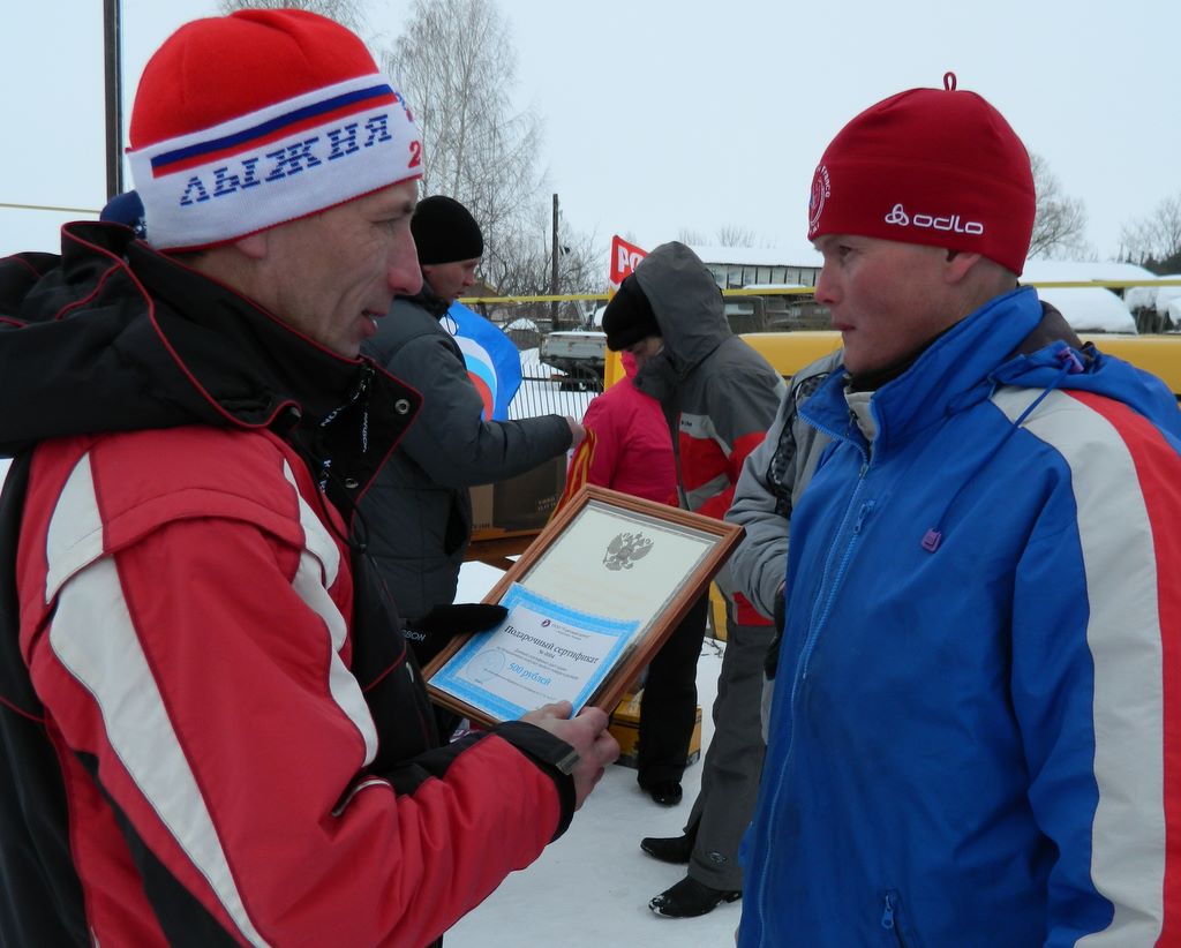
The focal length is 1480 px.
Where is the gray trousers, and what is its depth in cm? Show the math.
Position in the image: (730, 760)
Opposite edges: (714, 886), (749, 626)
Size in pixels = √((749 - 714)² + (886 - 626)²) = 262 px
Real size ≈ 64.2 cm
Distance from the camera = focal length · real size / size in pixels = 1480 · 64.2 / 262 = 362.7 cm
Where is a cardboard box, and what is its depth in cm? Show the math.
Position in the image: (518, 501)
Opposite edges: (472, 532), (564, 474)
Size in pixels = √((564 - 472)² + (532 - 474)²) = 109 px
Real size ≈ 35.5 cm
Distance from the camera = focal length · real size / size in pixels = 1480 · 35.5 / 109 = 482.0 cm
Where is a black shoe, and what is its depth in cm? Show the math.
Position in the image: (691, 900)
Opposite edges: (648, 905), (741, 893)
Size in pixels = √((741 - 648)² + (905 - 893)²) = 94 px
Real size ≈ 22.8 cm
Distance from the camera = focal length · real size / size in pixels = 1480 · 22.8 / 94 = 359.0 cm
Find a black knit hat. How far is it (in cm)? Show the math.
Position in the image: (629, 316)
Opposite edges: (624, 347), (634, 275)
Size in pixels = √((634 - 624)² + (347 - 275)²) = 73 px
Real size ≈ 20.2 cm
Distance from the camera = focal length · real size / size in pixels = 1480 · 20.2 / 73 = 409.5 cm
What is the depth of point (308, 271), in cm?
214.4
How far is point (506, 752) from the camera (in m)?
2.15
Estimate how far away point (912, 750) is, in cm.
220.8
